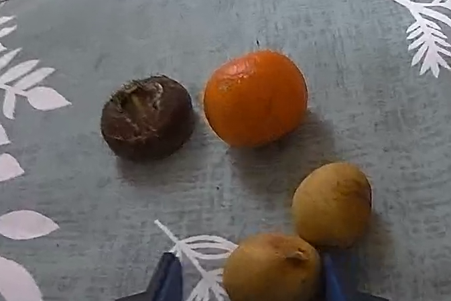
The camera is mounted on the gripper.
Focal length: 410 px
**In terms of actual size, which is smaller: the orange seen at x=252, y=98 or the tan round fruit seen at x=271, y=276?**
the tan round fruit

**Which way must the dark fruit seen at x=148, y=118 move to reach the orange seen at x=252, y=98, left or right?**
right

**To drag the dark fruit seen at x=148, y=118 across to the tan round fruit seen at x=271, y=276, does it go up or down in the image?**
down

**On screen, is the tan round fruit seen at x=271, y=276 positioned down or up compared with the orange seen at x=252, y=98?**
down

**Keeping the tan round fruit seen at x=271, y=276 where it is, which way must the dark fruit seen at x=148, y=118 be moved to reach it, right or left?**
right

